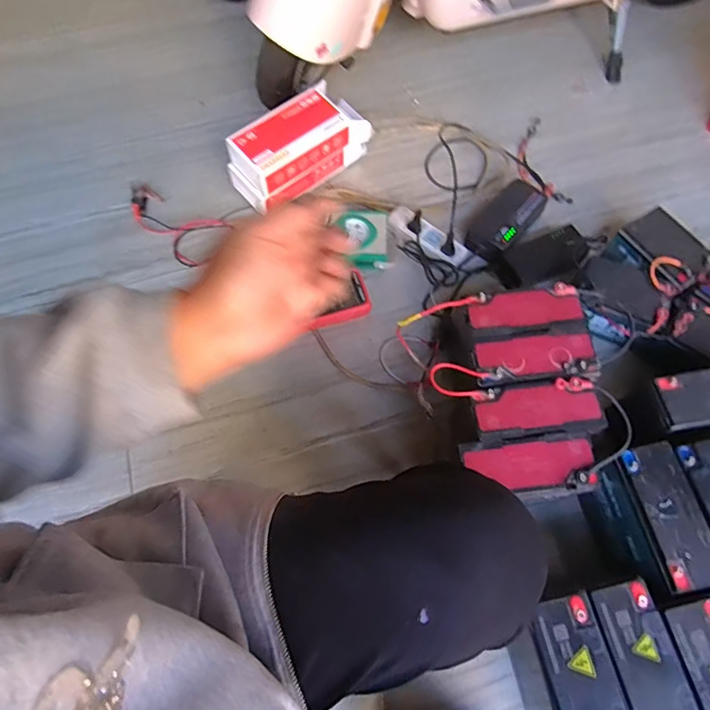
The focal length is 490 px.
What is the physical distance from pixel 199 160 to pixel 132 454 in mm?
622

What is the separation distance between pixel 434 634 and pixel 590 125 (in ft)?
3.890

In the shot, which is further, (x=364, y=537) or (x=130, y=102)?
(x=130, y=102)

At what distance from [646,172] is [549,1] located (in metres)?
0.404

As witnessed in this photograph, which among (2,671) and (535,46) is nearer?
(2,671)

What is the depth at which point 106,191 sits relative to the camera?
1.006 metres

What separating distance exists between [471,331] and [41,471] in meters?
0.589

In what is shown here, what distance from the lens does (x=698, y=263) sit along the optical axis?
83.8 centimetres

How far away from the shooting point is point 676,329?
31.32 inches

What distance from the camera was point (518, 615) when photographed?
0.326 metres

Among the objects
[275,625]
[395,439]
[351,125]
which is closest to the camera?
[275,625]

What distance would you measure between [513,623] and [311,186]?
2.898ft

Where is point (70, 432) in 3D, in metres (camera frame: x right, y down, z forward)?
(-0.159, 0.043, 0.273)

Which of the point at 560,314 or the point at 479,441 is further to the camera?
the point at 560,314

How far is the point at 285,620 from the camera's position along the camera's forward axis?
329mm

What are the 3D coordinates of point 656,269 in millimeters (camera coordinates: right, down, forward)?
(519, -147, 842)

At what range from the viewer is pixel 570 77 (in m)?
1.187

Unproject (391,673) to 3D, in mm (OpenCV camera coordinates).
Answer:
(25, 214, 329)

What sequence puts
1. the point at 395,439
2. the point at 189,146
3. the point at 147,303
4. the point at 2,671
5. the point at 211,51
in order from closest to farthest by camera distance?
1. the point at 2,671
2. the point at 147,303
3. the point at 395,439
4. the point at 189,146
5. the point at 211,51

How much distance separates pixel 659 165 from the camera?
1072 millimetres

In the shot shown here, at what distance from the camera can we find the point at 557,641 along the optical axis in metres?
0.564

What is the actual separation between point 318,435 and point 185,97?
0.859m

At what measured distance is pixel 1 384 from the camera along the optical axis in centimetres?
25.5
